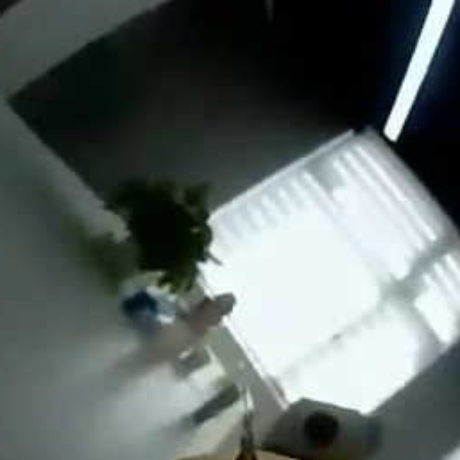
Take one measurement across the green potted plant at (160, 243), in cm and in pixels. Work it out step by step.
True size ≈ 32.3 cm
Endpoints: (160, 181), (160, 285)
Apparent size = 285 − 181 = 104 px
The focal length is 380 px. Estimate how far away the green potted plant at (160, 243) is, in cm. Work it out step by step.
Depth = focal length × true size ÷ apparent size = 380 × 32.3 ÷ 104 = 118.0 cm
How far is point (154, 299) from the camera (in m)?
1.118
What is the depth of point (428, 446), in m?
2.040
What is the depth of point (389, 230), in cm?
251.2
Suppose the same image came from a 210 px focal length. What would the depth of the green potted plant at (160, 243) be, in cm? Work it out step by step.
Depth = focal length × true size ÷ apparent size = 210 × 32.3 ÷ 104 = 65.2 cm
